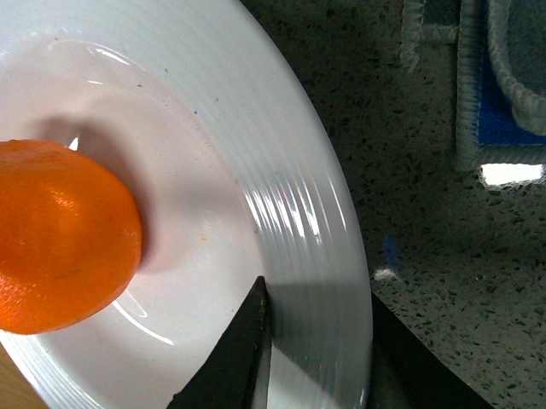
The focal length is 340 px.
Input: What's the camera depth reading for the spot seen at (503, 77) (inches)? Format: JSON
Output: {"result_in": 3.2}
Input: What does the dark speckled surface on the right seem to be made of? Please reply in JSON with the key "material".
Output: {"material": "stone"}
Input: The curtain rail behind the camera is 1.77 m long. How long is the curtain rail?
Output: 1.77 m
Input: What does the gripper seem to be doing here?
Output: Gripping the rim of a dish
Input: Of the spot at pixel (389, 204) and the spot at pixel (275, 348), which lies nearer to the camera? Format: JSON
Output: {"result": "spot at pixel (275, 348)"}
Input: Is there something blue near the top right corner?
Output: Yes, there is.
